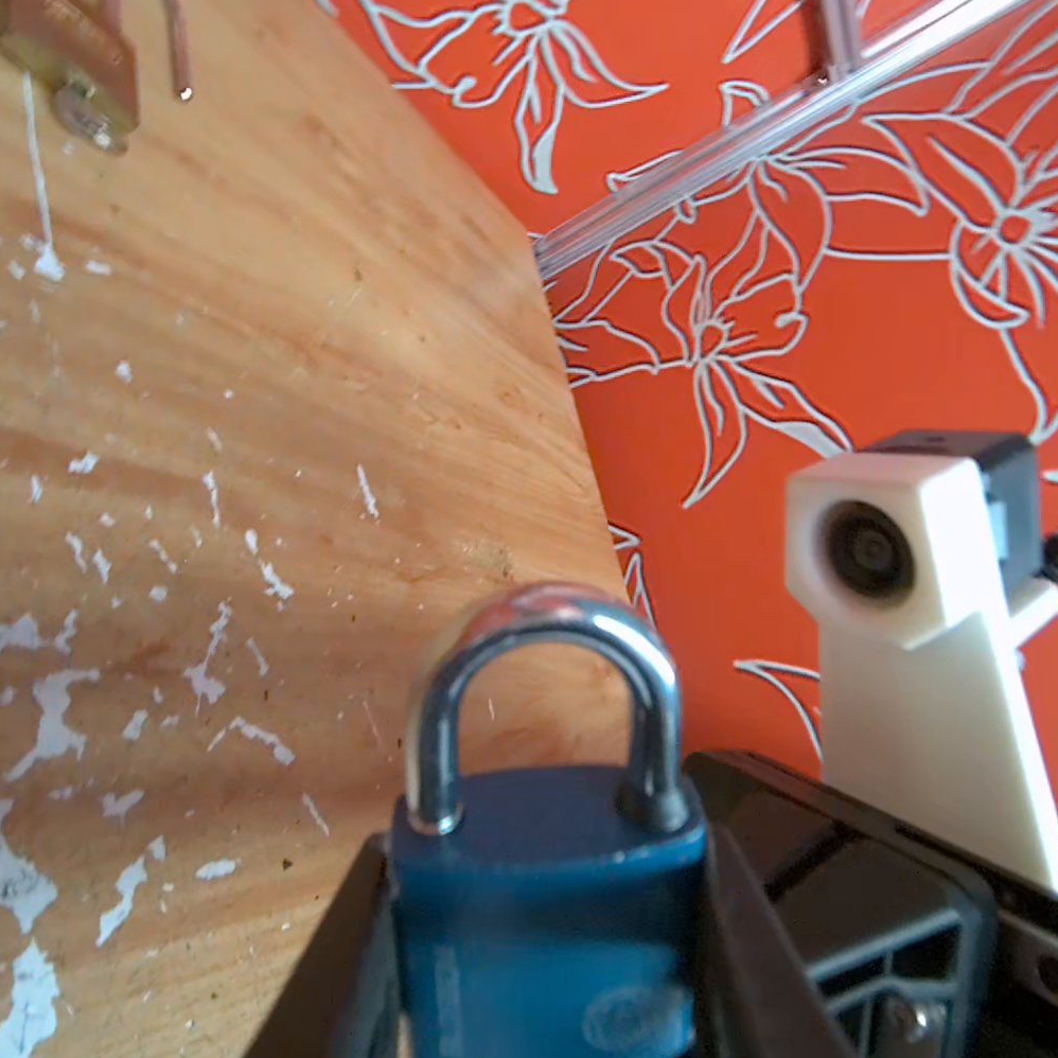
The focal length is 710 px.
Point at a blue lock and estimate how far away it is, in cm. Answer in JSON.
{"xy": [546, 939], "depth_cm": 7.8}
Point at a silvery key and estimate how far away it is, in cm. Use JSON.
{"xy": [90, 112], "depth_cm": 30.5}
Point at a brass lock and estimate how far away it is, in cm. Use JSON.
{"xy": [64, 43], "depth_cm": 29.5}
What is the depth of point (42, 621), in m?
0.221
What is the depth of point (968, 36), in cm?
75.3
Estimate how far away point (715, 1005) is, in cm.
7.9
